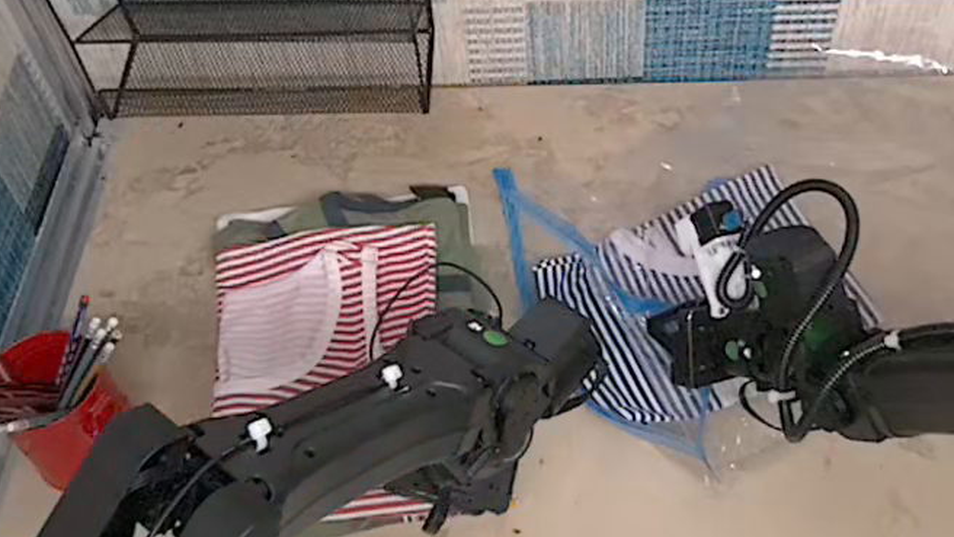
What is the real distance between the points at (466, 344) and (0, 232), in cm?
66.7
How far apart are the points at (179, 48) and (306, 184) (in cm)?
21.7
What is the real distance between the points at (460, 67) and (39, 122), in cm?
45.6
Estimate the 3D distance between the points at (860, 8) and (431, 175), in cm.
49.5
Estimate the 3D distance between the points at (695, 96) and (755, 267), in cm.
45.2
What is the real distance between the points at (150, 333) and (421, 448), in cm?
54.4
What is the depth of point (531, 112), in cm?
123.2
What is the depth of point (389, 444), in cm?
56.7
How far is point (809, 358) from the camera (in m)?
0.798
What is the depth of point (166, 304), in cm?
106.1
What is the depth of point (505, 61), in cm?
123.8
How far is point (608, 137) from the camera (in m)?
1.197
